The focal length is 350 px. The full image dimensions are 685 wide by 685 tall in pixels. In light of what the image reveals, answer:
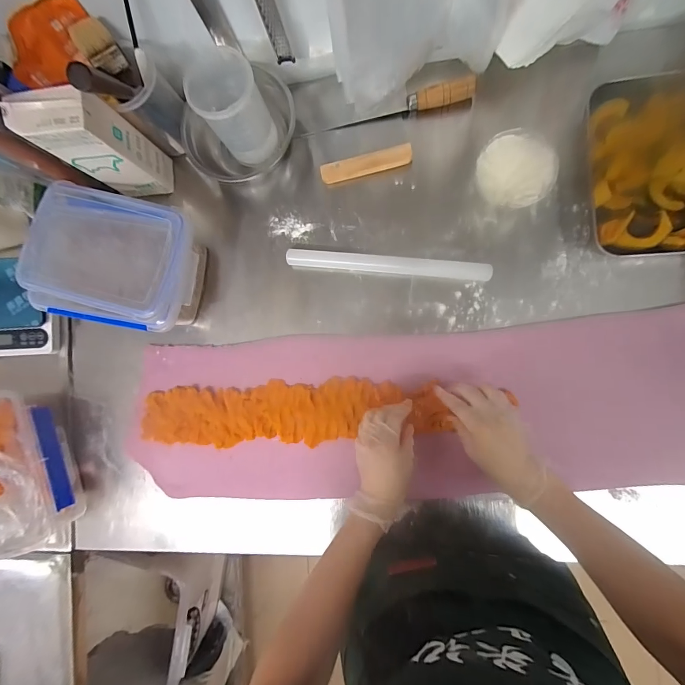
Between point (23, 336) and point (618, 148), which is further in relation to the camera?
point (23, 336)

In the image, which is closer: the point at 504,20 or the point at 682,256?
the point at 504,20

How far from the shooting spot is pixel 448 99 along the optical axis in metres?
0.547

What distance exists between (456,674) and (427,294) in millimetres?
446

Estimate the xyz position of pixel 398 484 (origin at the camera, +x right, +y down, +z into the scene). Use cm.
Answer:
(7.2, 18.3, 45.4)

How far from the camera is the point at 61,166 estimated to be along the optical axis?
0.558 metres

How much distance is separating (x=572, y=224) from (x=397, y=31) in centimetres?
36.8

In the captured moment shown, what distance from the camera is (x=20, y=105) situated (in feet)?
1.435

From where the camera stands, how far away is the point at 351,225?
0.586 meters

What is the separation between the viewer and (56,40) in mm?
474

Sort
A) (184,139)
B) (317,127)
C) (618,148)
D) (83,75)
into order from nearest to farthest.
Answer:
1. (83,75)
2. (618,148)
3. (184,139)
4. (317,127)

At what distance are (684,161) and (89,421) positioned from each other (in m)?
1.001

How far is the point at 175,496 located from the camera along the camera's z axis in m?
0.609

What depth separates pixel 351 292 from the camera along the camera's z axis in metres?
0.580

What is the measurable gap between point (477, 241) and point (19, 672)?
1.113 meters

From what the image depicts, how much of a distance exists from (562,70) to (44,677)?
139.1 centimetres

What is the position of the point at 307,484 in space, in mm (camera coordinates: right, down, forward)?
(-56, 231, 570)

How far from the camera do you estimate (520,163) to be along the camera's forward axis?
0.520m

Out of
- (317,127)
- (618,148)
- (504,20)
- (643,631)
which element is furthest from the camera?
(317,127)

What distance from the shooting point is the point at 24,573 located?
631 mm

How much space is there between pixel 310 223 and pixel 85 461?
1.936 ft

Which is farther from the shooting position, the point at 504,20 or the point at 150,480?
the point at 150,480

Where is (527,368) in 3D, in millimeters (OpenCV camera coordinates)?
(283, 40, 536)
